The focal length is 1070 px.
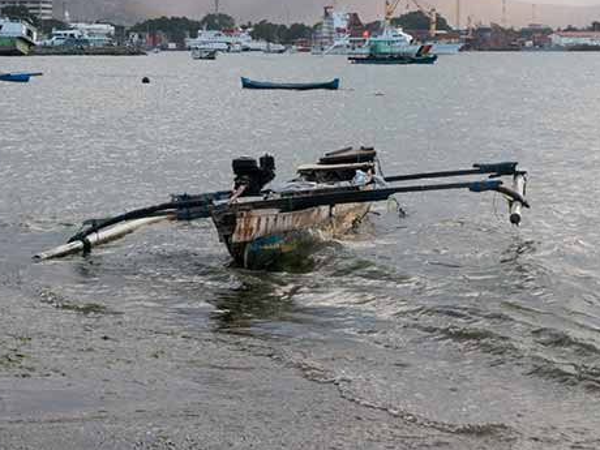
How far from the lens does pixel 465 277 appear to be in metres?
19.7

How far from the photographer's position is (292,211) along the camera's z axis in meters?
20.2

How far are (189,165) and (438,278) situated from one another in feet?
66.3

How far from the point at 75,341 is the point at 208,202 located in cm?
667

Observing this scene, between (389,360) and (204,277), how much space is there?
5779 mm

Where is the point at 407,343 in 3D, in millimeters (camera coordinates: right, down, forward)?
(1410, 1577, 14784)

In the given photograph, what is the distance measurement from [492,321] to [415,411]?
4.99 metres

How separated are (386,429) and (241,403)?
1.50m

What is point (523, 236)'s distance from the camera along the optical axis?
80.6ft

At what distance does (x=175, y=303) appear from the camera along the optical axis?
1653 centimetres

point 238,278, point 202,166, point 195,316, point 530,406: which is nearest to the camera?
point 530,406

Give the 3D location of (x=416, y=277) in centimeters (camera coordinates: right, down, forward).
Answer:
(203, 91, 1954)

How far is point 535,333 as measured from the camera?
15624mm

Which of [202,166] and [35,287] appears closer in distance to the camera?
[35,287]

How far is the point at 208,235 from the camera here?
23258mm

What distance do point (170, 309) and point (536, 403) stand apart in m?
5.87

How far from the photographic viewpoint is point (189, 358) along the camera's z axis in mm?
13043

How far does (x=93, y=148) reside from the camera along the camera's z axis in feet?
146

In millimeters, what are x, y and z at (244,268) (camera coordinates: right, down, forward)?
(-1013, 779, 19568)

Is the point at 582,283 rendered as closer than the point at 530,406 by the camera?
No

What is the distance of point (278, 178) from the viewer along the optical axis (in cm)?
3802

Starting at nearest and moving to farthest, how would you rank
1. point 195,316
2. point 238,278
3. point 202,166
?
point 195,316, point 238,278, point 202,166

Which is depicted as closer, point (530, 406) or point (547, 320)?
point (530, 406)
